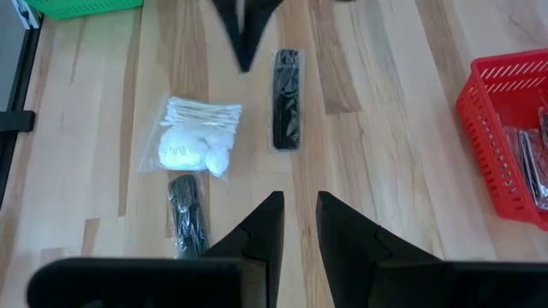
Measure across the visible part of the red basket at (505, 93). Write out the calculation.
Actual span ≈ 14.6 cm
Edge pixels: (502, 56), (502, 216)
Span in the image = 216 - 56 = 160 px
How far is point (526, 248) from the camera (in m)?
0.250
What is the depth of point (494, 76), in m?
0.267
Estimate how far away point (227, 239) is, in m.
0.067
